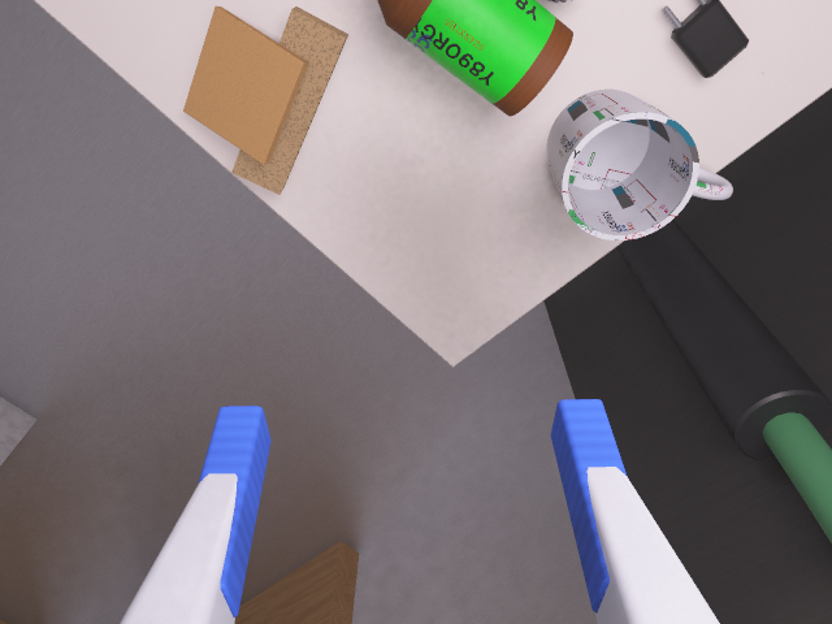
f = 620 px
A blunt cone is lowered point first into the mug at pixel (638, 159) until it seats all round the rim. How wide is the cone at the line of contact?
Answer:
3.1 inches
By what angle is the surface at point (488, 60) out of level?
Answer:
18 degrees
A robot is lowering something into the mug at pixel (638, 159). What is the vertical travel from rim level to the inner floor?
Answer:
3.1 inches
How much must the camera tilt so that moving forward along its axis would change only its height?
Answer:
32 degrees
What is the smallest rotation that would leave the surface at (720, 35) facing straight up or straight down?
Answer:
0 degrees
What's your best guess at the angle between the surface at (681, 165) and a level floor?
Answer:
89 degrees
